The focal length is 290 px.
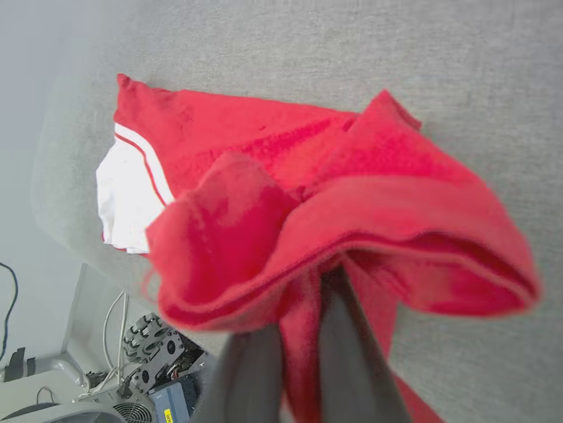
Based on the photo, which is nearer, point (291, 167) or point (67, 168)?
point (291, 167)

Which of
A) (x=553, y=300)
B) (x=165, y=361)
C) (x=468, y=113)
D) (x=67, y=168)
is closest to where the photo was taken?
(x=553, y=300)

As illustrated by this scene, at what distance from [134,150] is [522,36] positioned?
302 millimetres

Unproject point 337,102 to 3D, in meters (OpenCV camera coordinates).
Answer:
(0.037, -0.073, 0.189)

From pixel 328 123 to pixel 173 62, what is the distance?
0.224 m

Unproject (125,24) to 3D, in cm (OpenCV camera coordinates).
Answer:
(-22.8, -27.4, 42.0)

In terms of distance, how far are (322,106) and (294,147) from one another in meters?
0.036

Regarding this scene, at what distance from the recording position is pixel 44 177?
21.15 inches

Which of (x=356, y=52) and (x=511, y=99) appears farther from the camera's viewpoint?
(x=356, y=52)

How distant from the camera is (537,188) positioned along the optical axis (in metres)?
0.126

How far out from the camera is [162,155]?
25.4cm

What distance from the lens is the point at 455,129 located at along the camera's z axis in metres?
0.147

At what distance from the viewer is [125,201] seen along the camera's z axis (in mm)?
280

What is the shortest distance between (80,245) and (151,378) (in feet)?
1.111

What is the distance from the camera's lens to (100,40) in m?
0.472

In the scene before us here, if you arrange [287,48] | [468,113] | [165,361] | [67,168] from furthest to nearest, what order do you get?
1. [165,361]
2. [67,168]
3. [287,48]
4. [468,113]

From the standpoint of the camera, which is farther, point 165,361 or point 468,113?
point 165,361

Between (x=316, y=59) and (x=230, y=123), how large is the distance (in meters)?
0.078

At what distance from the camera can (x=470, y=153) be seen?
0.466 feet

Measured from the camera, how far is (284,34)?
8.88 inches

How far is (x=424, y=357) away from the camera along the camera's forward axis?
0.150 m

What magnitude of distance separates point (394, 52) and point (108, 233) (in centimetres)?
30.3

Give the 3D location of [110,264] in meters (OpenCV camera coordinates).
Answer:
(-0.204, 0.063, 0.351)
